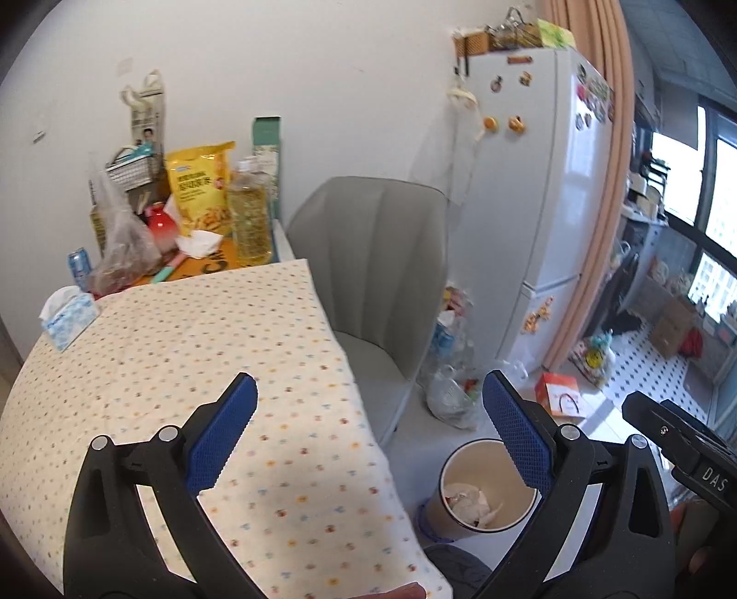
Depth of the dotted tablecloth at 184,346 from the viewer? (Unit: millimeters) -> The dotted tablecloth at 184,346 sits about 358 millimeters away.
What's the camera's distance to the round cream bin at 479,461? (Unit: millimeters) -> 598 millimeters.
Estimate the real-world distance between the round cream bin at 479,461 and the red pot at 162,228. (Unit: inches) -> About 40.9 inches, straight-line.
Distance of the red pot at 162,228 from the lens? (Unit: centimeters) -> Approximately 60.3 centimeters.
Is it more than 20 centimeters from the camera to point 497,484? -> Yes
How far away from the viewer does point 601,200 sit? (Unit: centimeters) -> About 83.0 centimeters.
